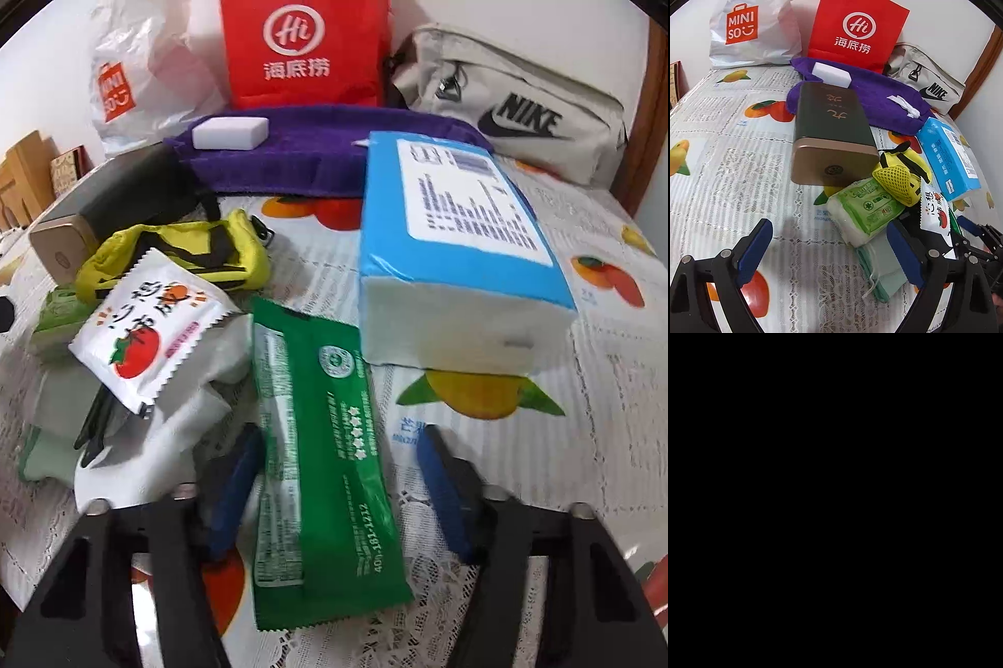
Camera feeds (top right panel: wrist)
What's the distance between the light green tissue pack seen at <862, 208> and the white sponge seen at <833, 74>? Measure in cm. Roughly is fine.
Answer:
27
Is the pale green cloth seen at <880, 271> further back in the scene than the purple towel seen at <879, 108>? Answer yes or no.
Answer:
No.
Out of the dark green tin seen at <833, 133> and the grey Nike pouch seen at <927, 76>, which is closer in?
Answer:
dark green tin
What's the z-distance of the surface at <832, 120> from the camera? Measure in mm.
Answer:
148
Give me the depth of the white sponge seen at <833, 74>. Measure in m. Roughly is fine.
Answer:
0.29
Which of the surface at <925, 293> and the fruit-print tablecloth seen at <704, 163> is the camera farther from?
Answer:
fruit-print tablecloth seen at <704, 163>
